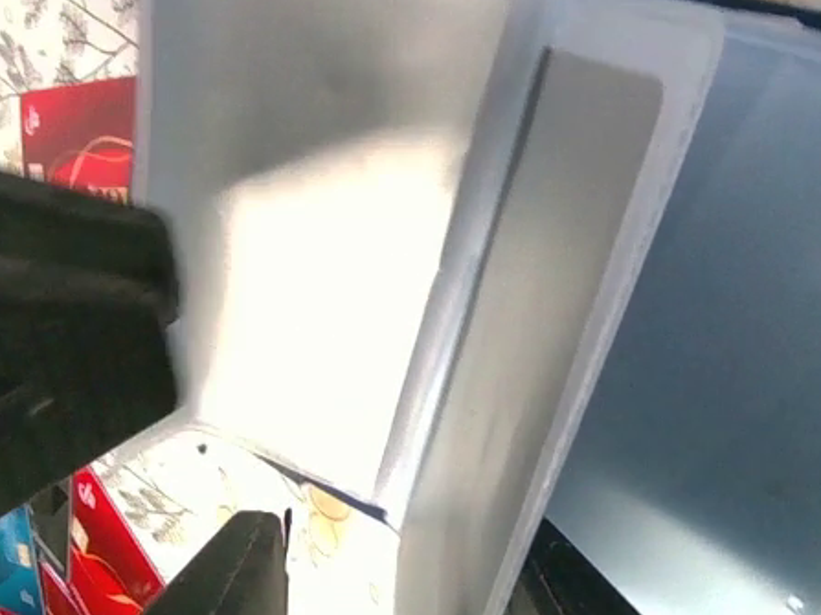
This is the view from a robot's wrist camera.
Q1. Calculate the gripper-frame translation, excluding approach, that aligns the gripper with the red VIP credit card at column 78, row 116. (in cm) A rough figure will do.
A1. left: 10 cm and up: 1 cm

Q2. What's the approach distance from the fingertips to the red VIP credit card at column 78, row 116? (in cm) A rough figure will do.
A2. 15 cm

